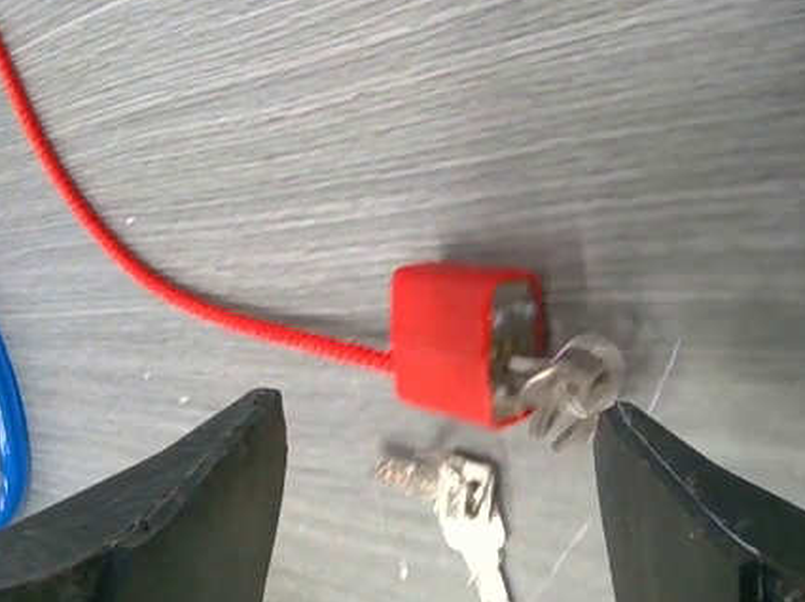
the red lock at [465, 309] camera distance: 17.4 centimeters.
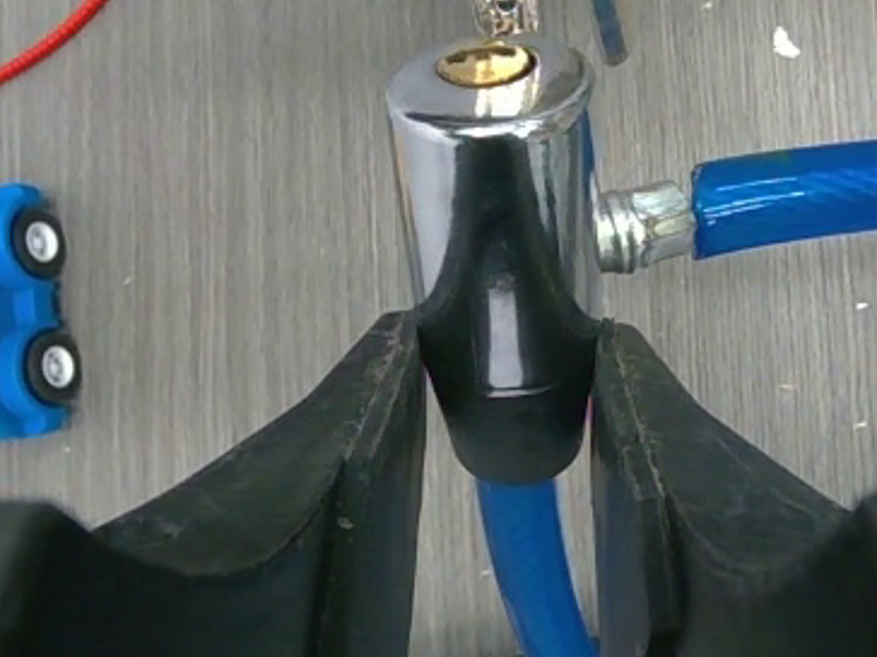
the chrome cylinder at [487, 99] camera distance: 11.7 centimeters.
